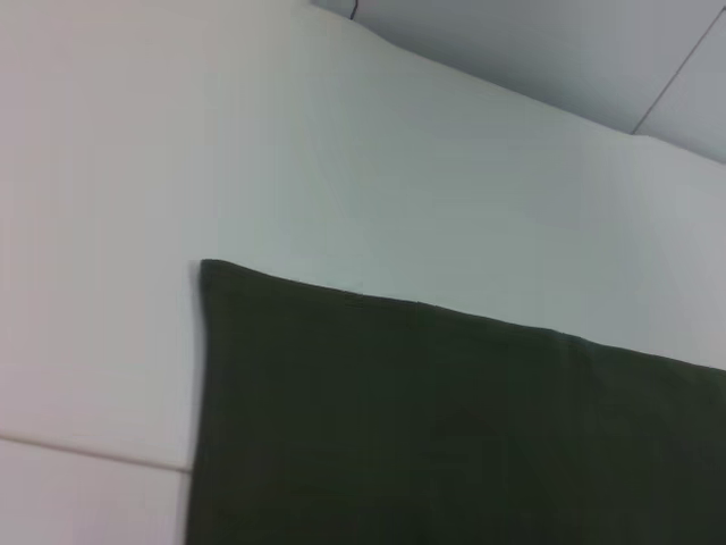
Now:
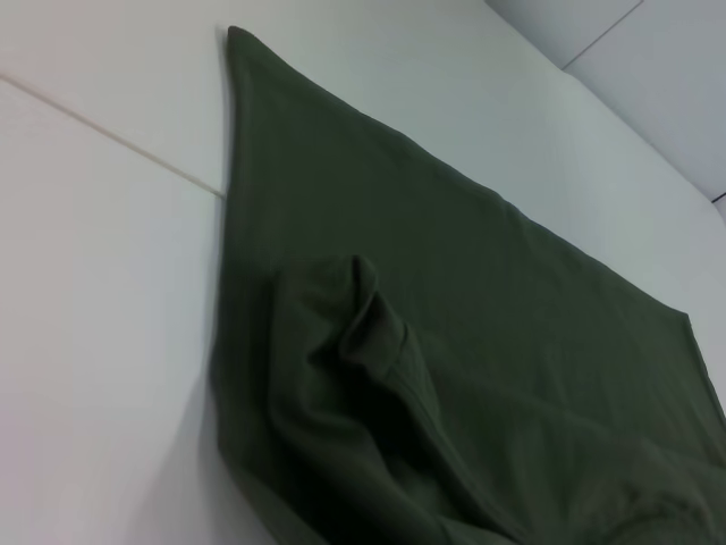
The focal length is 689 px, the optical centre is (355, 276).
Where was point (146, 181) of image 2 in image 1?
[94, 487]
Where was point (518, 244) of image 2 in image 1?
[589, 385]
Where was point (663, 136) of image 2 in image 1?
out of view
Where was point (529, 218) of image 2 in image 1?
[601, 344]
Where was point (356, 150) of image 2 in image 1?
[359, 345]
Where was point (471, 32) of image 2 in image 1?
[506, 138]
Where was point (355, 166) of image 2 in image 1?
[358, 365]
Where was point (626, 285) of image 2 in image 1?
out of view
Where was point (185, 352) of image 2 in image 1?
out of view
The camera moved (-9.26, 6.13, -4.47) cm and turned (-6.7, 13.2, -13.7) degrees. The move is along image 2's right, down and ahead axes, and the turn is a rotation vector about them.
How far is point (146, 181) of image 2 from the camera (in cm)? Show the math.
Match in image 1: (94, 487)
Lens distortion: small
With the camera's turn undone = (94, 487) rotated by (6.7, -13.2, 13.7) degrees = (-138, 329)
Shift in x = -138 - 146 = -284 px
Pixels from centre = -138 - 355 = -493 px
Depth = (focal length · move right - pixels from centre · move ahead) / shift = (689 · (-9.26) - (-493) · (-4.47)) / (-284) = (-6380.14 - 2203.71) / (-284) = -8583.85 / (-284) = 30.2 cm
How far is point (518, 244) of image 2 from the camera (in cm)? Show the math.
Match in image 1: (589, 385)
Lens distortion: small
With the camera's turn undone = (589, 385) rotated by (6.7, -13.2, 13.7) degrees = (400, 332)
Shift in x = 400 - 518 = -118 px
Pixels from centre = 400 - 355 = 45 px
Depth = (focal length · move right - pixels from centre · move ahead) / shift = (689 · (-9.26) - 45 · (-4.47)) / (-118) = (-6380.14 - (-201.15)) / (-118) = -6178.99 / (-118) = 52.4 cm
